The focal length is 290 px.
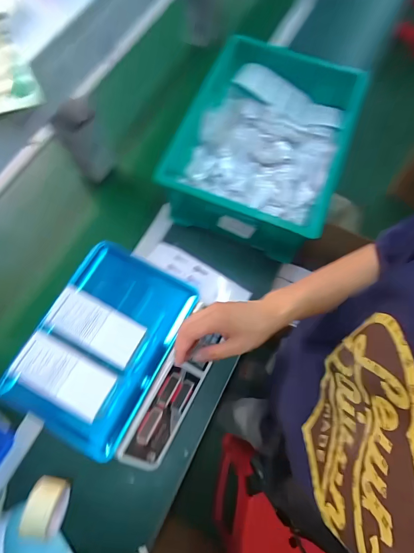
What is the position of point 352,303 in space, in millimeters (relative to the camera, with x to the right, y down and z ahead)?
(197, 37, 397)

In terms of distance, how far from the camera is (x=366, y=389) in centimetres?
30.6

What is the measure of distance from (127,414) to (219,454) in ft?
2.895

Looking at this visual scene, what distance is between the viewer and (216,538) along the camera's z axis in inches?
40.97

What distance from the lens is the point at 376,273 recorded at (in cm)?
39.0

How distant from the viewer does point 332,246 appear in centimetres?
92.6

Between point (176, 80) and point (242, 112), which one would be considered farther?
point (176, 80)

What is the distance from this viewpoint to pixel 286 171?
0.694 m

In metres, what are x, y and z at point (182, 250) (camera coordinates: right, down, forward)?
(-0.060, -0.065, 0.733)

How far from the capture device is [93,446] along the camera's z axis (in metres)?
0.495

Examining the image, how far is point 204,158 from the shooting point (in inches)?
27.20

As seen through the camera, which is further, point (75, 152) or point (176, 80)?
point (176, 80)

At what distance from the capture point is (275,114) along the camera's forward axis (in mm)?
741

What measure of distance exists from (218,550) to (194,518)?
0.125m

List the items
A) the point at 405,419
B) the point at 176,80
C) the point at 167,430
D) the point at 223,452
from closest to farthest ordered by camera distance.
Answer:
1. the point at 405,419
2. the point at 167,430
3. the point at 176,80
4. the point at 223,452

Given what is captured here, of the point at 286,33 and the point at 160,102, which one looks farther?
the point at 286,33

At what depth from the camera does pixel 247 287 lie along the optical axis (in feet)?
2.322

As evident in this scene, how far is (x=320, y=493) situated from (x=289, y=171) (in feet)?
2.013

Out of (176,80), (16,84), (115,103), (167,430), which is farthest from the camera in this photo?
(176,80)

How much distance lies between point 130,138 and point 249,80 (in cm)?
41.2

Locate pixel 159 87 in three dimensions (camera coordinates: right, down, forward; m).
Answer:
(-0.165, -0.659, 1.025)

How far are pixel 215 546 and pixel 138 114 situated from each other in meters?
1.430

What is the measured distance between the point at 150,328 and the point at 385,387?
0.411m
